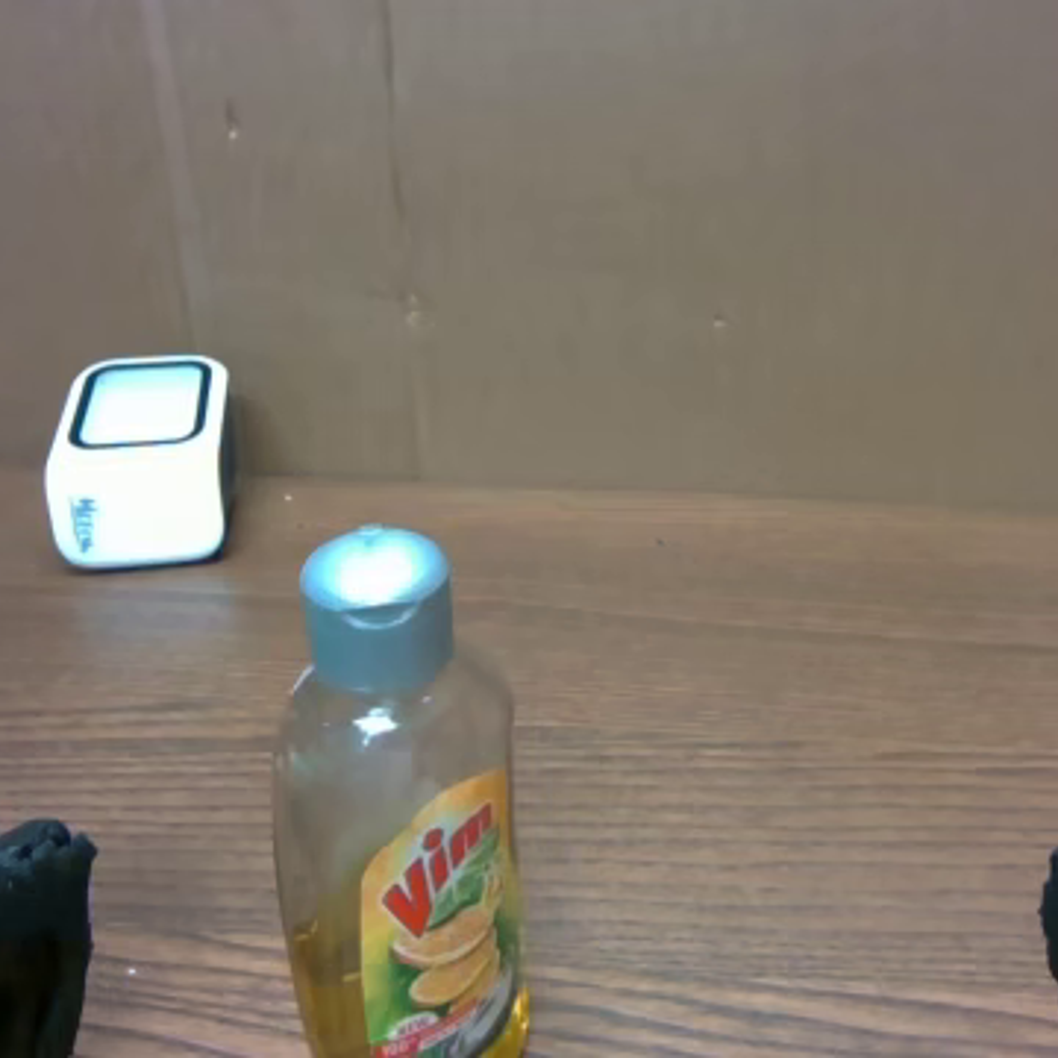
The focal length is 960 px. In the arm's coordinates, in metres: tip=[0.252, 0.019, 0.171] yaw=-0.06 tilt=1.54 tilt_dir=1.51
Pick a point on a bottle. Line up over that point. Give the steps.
Bottle: at (395, 824)
Where the gripper would land: below the picture
Gap right in the picture: about -0.041 m
Gap up in the picture: about 0.086 m
Picture right, in the arm's axes = (cos(yaw), sin(yaw)) = (cos(-0.06), sin(-0.06)) = (0.998, -0.060)
Picture up, in the arm's axes = (-sin(yaw), cos(yaw)) = (0.060, 0.998)
Move = gap right * picture right + gap up * picture up = -0.041 * (0.998, -0.060) + 0.086 * (0.060, 0.998) = (-0.036, 0.088) m
Goal = tip + move = (0.252, 0.019) + (-0.036, 0.088) = (0.216, 0.107) m
Distance to move = sqrt((-0.036)^2 + 0.088^2) = 0.095 m
Already lined up (within 0.02 m)? 0.095 >= 0.02, so no
